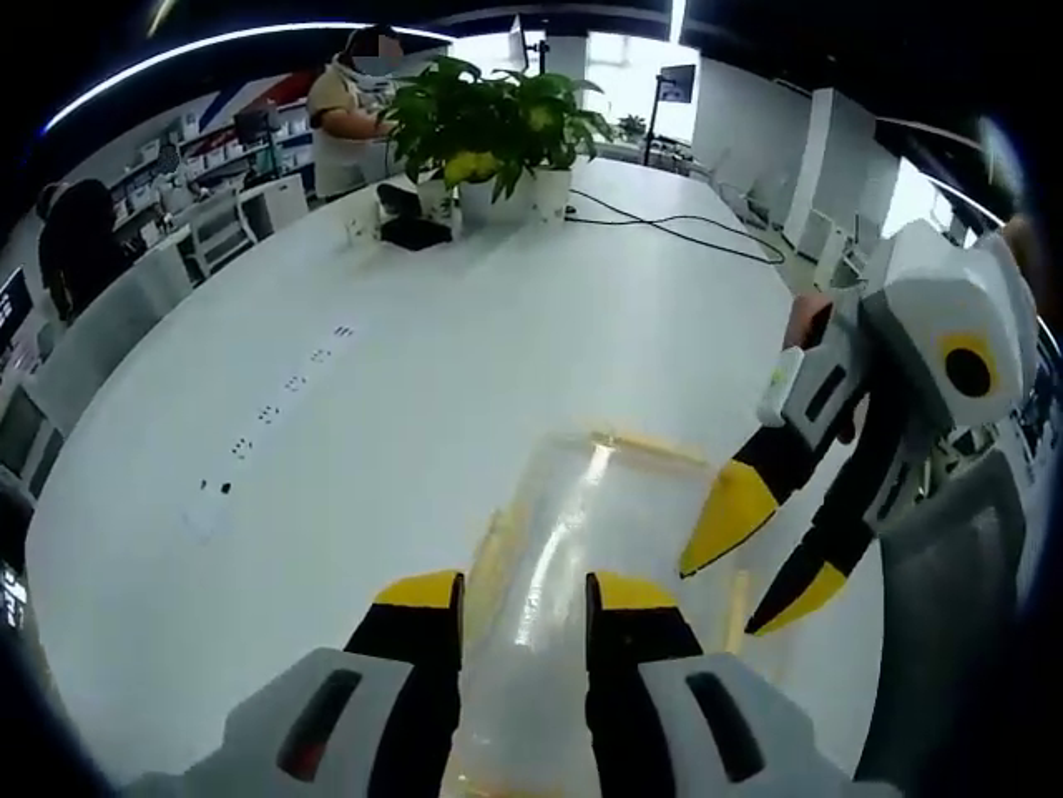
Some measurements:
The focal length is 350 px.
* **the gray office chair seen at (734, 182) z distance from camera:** 235cm
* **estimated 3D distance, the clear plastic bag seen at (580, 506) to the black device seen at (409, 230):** 53cm
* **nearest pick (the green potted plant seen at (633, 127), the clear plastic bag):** the clear plastic bag
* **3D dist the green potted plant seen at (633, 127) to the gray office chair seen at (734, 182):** 153cm
